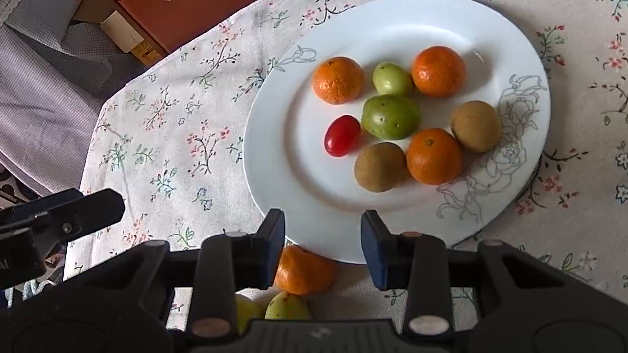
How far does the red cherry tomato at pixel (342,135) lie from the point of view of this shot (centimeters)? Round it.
approximately 22 centimeters
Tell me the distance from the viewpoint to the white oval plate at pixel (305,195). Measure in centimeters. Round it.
approximately 22 centimeters
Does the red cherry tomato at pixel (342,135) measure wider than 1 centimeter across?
yes
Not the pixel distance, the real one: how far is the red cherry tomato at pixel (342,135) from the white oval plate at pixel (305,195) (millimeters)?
approximately 43 millimeters
